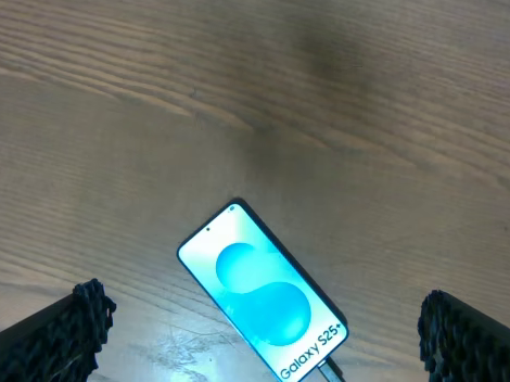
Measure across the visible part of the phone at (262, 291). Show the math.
Actual size: about 15.7 cm
Edge pixels: (205, 223), (321, 361)
Size in pixels = sqrt((321 - 205)^2 + (361 - 223)^2) = 180 px
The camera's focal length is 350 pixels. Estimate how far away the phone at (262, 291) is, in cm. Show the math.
Distance from the camera = focal length * actual size / size in pixels = 350 * 15.7 / 180 = 30.5 cm
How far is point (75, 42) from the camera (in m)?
0.350
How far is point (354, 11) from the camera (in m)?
0.361
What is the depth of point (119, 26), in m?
0.353
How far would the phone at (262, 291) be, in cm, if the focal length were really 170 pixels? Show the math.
Distance from the camera = focal length * actual size / size in pixels = 170 * 15.7 / 180 = 14.8 cm
